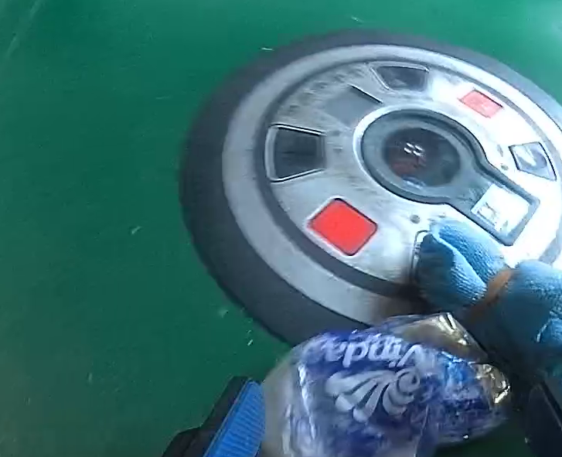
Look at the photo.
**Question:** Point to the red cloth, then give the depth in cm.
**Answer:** The camera can't see the red cloth from here.

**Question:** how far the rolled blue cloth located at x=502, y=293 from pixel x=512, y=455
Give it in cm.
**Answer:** 5.9 centimeters

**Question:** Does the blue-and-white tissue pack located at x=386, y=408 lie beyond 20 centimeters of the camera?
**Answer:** no

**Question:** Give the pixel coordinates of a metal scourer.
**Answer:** I'd need a view that shows the metal scourer, and this one doesn't.

